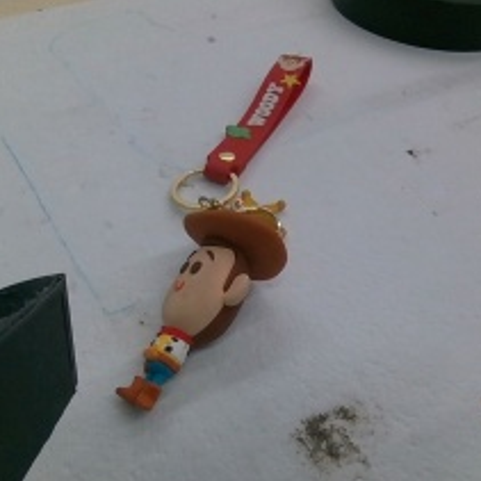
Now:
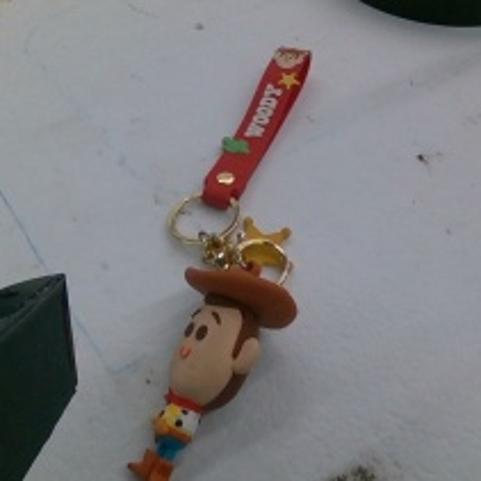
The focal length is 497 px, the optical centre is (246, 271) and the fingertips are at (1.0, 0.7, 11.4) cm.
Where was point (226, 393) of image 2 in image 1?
[216, 325]
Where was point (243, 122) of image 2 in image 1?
[247, 113]
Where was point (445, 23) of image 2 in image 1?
[437, 48]
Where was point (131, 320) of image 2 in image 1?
[129, 270]
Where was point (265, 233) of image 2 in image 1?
[261, 204]
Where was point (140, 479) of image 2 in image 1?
[127, 404]
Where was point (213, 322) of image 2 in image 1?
[207, 258]
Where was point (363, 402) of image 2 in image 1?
[347, 351]
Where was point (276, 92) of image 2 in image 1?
[278, 89]
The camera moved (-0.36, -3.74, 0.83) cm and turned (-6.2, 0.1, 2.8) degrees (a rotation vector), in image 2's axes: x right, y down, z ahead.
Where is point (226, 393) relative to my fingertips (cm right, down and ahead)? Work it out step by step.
Same point in image 1: (216, 325)
Lens distortion: small
Without the rotation = (216, 325) rotated by (6.2, -0.1, -2.8) degrees = (217, 272)
Parallax in y = 272 − 393 = -121 px
Pixels from centre = 272 − 271 = 1 px
Depth = (focal length × move down − pixels from centre × move ahead) ÷ parallax = (497 × (-3.74) − 1 × 0.83) ÷ (-121) = (-1858.78 − 0.83) ÷ (-121) = -1859.61 ÷ (-121) = 15.4 cm
Right of the camera = (x − centre x) × depth ÷ focal length = (226 − 246) × 15.4 ÷ 497 = -0.6 cm
Down from the camera = (y − centre y) × depth ÷ focal length = (393 − 271) × 15.4 ÷ 497 = 3.8 cm
Offset = (right, down, depth) − fingertips = (-0.6, 3.8, 15.4) − (1.0, 0.7, 11.4) = (-1.6, 3.1, 4.0) cm
Is that point where the fingertips would close? no
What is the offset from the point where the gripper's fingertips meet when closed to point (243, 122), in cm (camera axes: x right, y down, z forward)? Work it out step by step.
Same point in image 1: (247, 113)
Lens distortion: small
Without the rotation = (247, 113) rotated by (6.2, -0.1, -2.8) degrees = (237, 52)
Parallax in y = 52 − 122 = -70 px
Pixels from centre = 52 − 271 = -219 px
Depth = (focal length × move down − pixels from centre × move ahead) ÷ parallax = (497 × (-3.74) − (-219) × 0.83) ÷ (-70) = (-1858.78 − (-181.77)) ÷ (-70) = -1677.01 ÷ (-70) = 24.0 cm
Right of the camera = (x − centre x) × depth ÷ focal length = (243 − 246) × 24.0 ÷ 497 = -0.1 cm
Down from the camera = (y − centre y) × depth ÷ focal length = (122 − 271) × 24.0 ÷ 497 = -7.2 cm
Offset = (right, down, depth) − fingertips = (-0.1, -7.2, 24.0) − (1.0, 0.7, 11.4) = (-1.1, -7.9, 12.6) cm
Is that point where the fingertips would close? no
